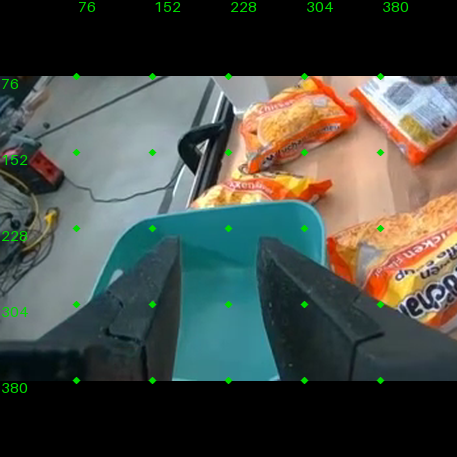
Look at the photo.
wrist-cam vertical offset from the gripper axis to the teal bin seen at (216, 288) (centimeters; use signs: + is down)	18.9
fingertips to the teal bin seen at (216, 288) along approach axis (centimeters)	26.3
